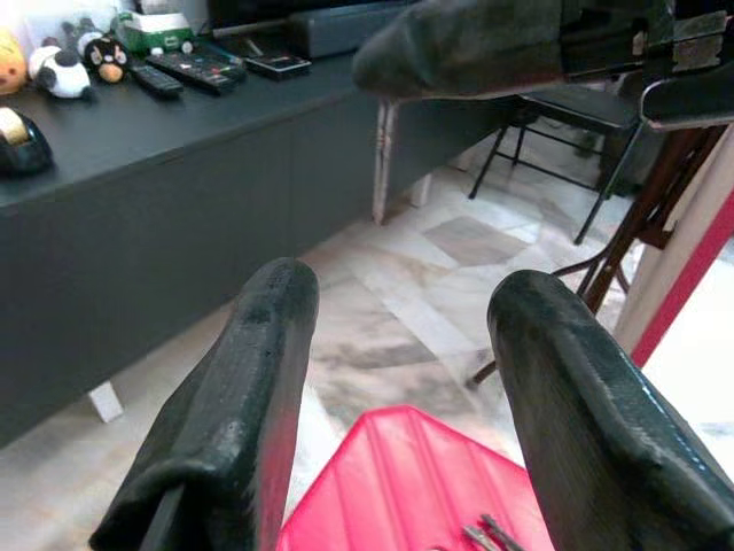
> At what distance from the camera does the spot at pixel (280,512) appear? [cm] Format: JSON
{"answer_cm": 7.3}
> At what distance from the camera does the spot at pixel (387,370) appear? [cm] Format: JSON
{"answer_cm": 112.3}
> depth of the spot at pixel (428,331)
[cm] Format: JSON
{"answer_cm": 123.3}
> In this picture, how far from the camera is the spot at pixel (556,529)? [cm] Format: JSON
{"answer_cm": 7.6}
> Tell me how far into the scene the spot at pixel (249,344) sits, measured from the camera. [cm] Format: JSON
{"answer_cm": 6.7}
> How long would a straight line from the spot at pixel (556,529) to the spot at pixel (387,370) be? [cm] Format: JSON
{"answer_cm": 106.5}
